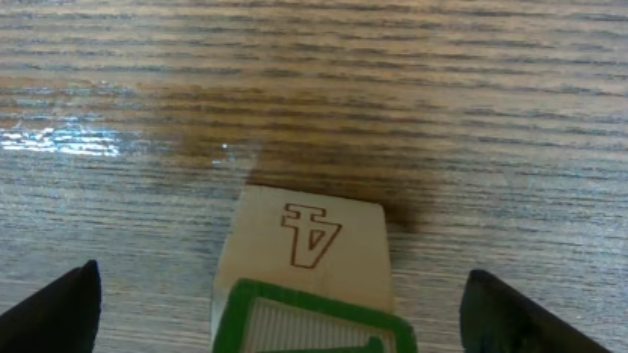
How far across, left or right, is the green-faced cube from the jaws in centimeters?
Right 0.4 cm.
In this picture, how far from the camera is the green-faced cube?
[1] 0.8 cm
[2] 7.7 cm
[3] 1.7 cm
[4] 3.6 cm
[2]
